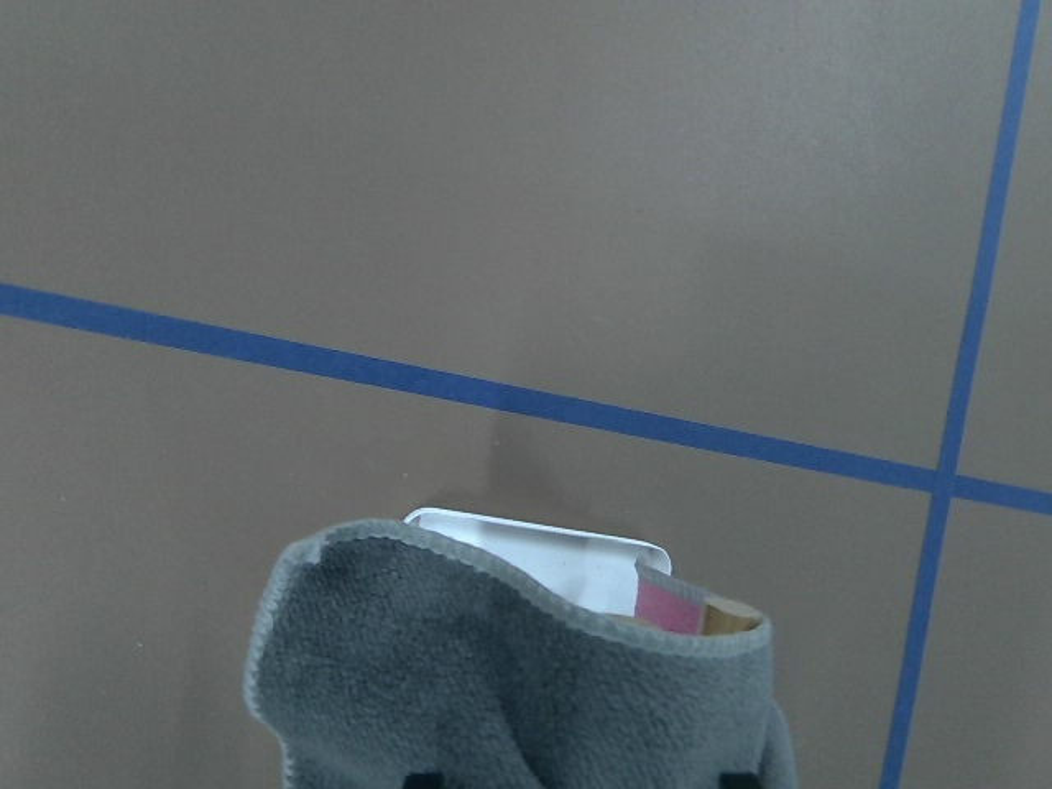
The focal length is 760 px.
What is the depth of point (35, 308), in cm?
24.2
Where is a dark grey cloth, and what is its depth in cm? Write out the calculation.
Position in the image: (411, 653)
Opposite edges: (250, 655), (770, 655)
Apparent size = 770 − 250 = 520 px
Actual size ≈ 12.2 cm
Distance = focal length × actual size / apparent size = 760 × 12.2 / 520 = 17.8 cm
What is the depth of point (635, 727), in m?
0.155
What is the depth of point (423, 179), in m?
0.271
